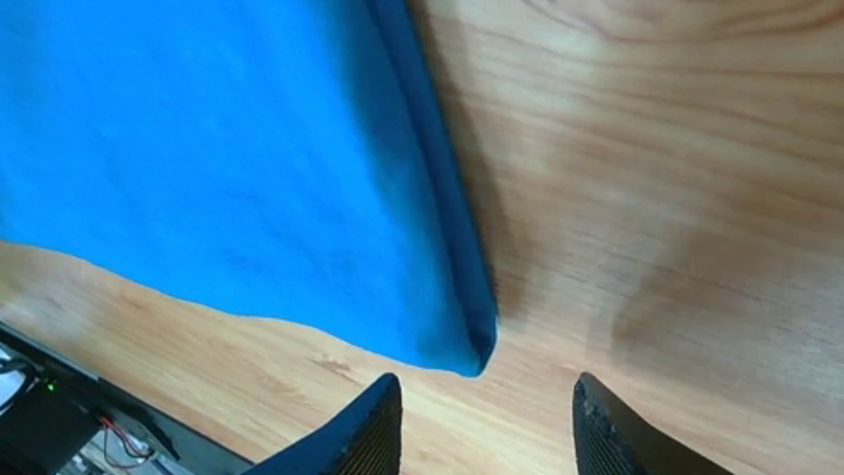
**Question:** Is the blue cloth at x=199, y=111 within 3 centimeters of the gripper's line of approach?
**Answer:** No.

**Question:** Forward distance along the gripper's axis, fingertips to the blue cloth at x=199, y=111? Roughly is fine.
**Answer:** Approx. 4 centimeters.

